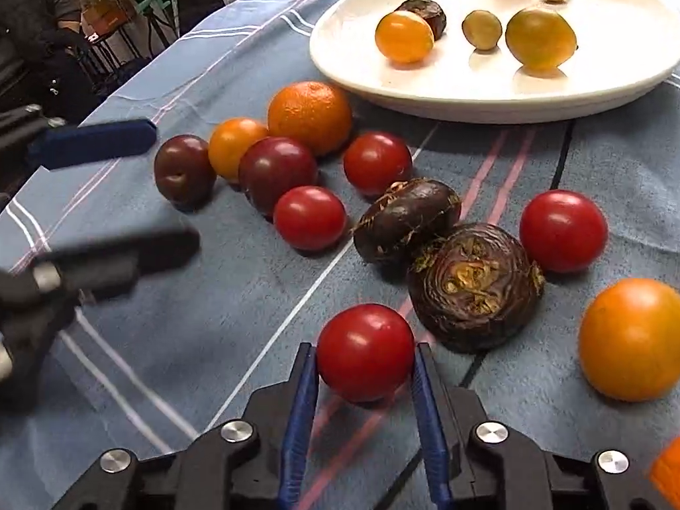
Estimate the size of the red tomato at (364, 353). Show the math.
Physical span ≈ 2.9 cm
Edges: (330, 388), (402, 316)
Span in pixels = √((402 − 330)² + (388 − 316)²) = 102 px
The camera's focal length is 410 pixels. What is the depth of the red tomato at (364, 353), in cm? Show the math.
Distance = focal length × physical span / span in pixels = 410 × 2.9 / 102 = 11.7 cm
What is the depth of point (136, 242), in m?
0.103
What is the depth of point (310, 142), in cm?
20.2
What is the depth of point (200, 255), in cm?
19.6
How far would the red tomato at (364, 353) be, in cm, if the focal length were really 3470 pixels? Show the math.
Distance = focal length × physical span / span in pixels = 3470 × 2.9 / 102 = 98.7 cm
